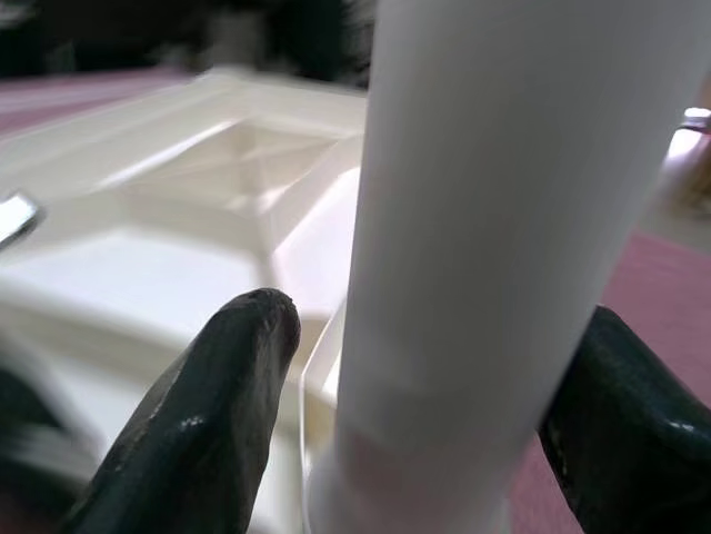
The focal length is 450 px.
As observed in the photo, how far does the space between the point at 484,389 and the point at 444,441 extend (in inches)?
0.46

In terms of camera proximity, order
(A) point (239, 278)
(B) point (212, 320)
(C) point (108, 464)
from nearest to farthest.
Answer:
(C) point (108, 464) < (B) point (212, 320) < (A) point (239, 278)

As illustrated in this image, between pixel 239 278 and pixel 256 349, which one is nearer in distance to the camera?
pixel 256 349

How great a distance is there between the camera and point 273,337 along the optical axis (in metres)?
0.083

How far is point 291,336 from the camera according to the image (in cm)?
9.6

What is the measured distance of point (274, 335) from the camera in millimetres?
84

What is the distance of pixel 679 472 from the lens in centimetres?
5.5

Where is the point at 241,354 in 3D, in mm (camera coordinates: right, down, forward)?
(-17, 15, 69)

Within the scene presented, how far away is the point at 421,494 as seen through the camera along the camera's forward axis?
0.075m

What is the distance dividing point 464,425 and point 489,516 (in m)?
0.029

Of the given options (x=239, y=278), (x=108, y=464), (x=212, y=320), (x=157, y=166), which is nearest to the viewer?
(x=108, y=464)

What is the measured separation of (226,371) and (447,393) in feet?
0.105

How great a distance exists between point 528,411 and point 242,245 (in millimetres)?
222

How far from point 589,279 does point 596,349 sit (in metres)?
0.017

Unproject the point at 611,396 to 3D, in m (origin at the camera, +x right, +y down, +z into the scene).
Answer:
(0.037, 0.020, 0.063)

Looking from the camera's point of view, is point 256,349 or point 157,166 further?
point 157,166

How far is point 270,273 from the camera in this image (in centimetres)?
25.4

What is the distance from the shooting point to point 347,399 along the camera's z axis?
76 mm

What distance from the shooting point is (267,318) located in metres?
0.082

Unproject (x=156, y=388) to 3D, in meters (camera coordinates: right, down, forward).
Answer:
(-0.028, 0.019, 0.063)

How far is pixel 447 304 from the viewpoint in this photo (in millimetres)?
58

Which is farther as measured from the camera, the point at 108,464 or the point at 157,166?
the point at 157,166
